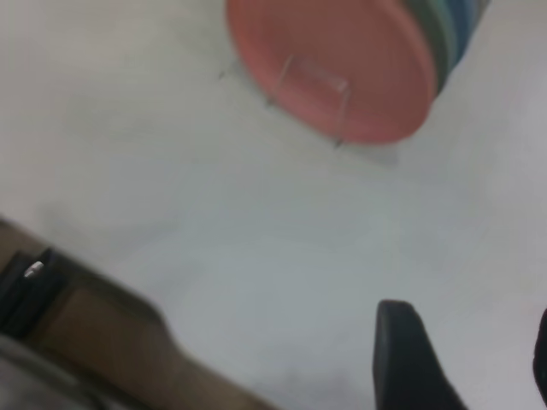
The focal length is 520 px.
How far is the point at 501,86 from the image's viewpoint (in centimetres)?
56.9

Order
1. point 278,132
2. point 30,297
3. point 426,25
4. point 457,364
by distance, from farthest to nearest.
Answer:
1. point 30,297
2. point 278,132
3. point 457,364
4. point 426,25

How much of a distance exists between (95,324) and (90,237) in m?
0.873

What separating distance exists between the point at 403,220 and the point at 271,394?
0.208 m

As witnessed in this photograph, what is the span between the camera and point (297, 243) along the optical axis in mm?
499

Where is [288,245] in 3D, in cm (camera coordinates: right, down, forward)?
(1.8, 3.5, 49.8)

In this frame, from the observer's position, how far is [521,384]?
18.74 inches

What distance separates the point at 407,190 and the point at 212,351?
0.809 ft

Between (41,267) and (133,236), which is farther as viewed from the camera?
(41,267)

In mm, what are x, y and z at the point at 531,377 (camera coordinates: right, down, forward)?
(240, 154, 480)

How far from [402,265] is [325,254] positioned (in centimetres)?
7.5

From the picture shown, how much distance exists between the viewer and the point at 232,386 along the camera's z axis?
46.0cm

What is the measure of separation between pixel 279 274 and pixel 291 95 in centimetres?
18.4

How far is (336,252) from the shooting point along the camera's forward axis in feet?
1.639

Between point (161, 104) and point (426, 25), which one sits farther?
point (161, 104)

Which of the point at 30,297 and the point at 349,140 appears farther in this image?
the point at 30,297

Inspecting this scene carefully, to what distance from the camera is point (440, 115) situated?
552 mm

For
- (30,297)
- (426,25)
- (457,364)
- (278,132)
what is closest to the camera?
(426,25)

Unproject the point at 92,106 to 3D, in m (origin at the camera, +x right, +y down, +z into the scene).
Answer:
(-0.177, -0.103, 0.524)

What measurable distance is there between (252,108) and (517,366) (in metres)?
0.354

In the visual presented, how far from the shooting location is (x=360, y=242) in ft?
1.655

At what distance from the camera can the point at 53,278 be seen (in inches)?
50.30

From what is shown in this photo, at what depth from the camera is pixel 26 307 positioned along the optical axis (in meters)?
1.245
